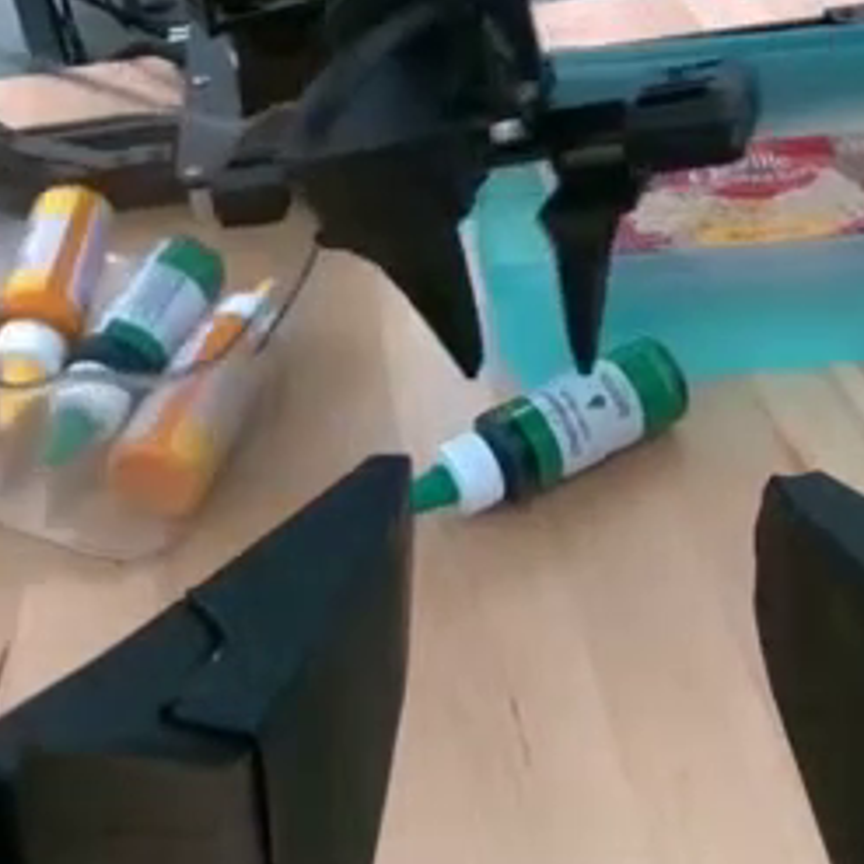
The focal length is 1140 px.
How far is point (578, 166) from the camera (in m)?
0.355
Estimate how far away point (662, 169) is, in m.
0.336
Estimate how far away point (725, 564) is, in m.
0.391
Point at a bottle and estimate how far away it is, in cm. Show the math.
Location: (582, 418)
Endpoints: (526, 396), (566, 477)
Span in pixels = sqrt((566 - 526)**2 + (477 - 396)**2) = 90 px
Real span ~ 3.3 cm
Distance from the camera = focal length * real span / span in pixels = 1140 * 3.3 / 90 = 41.8 cm
